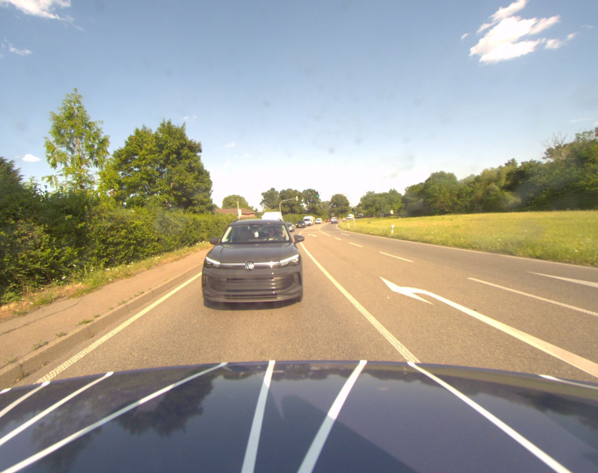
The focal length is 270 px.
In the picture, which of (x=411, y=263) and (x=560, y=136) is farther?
(x=560, y=136)

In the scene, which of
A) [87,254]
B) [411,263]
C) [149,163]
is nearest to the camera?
[87,254]

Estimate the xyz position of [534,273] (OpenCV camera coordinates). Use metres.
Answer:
(6.33, 0.98, 8.09)

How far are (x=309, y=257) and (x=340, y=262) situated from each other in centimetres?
199

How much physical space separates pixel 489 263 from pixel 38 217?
1320 centimetres

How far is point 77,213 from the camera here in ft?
22.6

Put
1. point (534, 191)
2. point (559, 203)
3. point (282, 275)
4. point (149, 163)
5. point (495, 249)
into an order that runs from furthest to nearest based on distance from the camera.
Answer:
point (534, 191)
point (559, 203)
point (149, 163)
point (495, 249)
point (282, 275)

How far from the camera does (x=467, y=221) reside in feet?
95.9

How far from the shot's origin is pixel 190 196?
69.0 ft

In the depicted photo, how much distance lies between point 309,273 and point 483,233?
51.2 ft

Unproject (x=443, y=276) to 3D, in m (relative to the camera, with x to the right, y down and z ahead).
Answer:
(3.92, 1.08, 7.98)

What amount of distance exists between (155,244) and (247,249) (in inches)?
323

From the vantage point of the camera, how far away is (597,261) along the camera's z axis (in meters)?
8.67

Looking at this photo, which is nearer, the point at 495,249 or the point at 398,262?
the point at 398,262

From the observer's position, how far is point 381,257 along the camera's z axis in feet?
39.0

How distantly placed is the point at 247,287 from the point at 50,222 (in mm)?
5891

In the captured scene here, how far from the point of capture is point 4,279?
466cm

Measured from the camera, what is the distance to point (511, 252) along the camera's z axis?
11.0 meters

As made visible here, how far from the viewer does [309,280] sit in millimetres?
7659

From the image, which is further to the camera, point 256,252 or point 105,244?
point 105,244

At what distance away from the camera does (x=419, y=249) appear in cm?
1441

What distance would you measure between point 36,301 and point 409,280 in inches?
328

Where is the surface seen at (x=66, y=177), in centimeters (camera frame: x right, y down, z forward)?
(-1160, -295, 1220)
